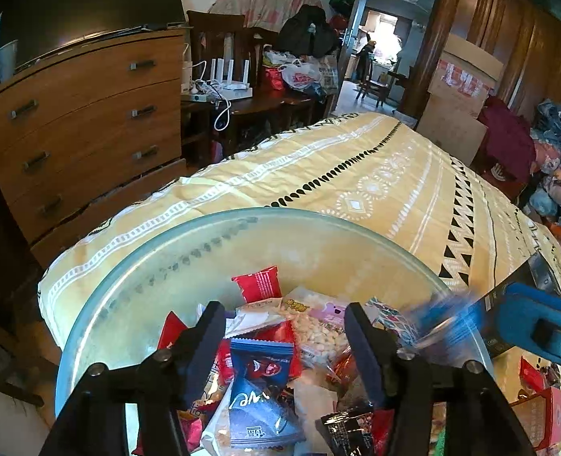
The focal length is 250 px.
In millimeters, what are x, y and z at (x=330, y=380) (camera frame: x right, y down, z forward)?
(37, 114, 156)

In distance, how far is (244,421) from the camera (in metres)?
0.12

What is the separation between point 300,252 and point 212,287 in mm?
95

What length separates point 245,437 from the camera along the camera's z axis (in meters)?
0.11

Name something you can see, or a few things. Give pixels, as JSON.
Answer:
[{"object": "big clear glass bowl", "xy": [137, 282]}, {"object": "blurred packet", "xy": [441, 318]}, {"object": "wooden dresser", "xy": [81, 138]}, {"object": "red box", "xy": [537, 414]}]

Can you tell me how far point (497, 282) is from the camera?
1.367 ft

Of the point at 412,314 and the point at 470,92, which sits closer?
the point at 412,314

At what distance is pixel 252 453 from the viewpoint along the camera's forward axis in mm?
106

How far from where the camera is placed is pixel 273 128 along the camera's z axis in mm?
1385

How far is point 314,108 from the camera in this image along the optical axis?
5.441 ft

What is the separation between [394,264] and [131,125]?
942 mm

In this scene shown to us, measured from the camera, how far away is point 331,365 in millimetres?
167

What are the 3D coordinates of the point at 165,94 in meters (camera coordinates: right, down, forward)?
(-0.446, -0.525, 0.785)

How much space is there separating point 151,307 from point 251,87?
1.45m

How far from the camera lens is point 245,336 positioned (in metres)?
0.18

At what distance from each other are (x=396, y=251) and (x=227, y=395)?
21.1 centimetres

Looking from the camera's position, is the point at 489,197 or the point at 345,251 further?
the point at 489,197

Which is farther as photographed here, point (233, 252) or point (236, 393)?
point (233, 252)
